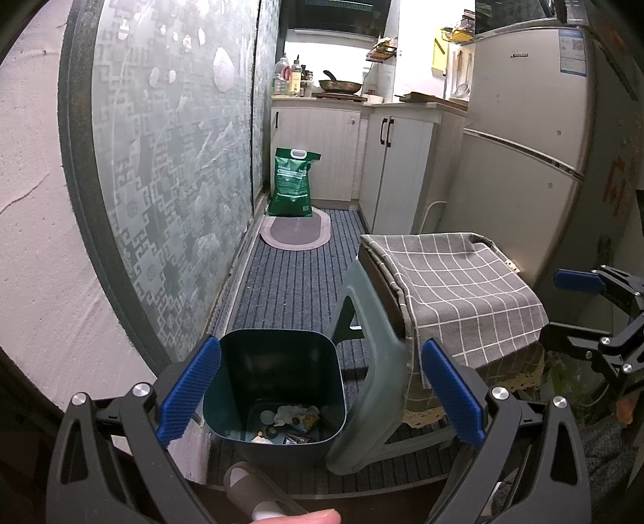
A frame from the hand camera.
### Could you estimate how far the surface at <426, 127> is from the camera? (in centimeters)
roughly 65.1 cm

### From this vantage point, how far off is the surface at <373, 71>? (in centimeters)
roughly 151.9 cm

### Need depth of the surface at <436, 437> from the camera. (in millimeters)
roughly 404 mm

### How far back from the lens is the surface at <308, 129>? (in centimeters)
roughly 137.3 cm

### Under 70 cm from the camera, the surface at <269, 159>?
no

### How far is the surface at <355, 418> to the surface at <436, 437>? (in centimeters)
roughly 23.0 cm

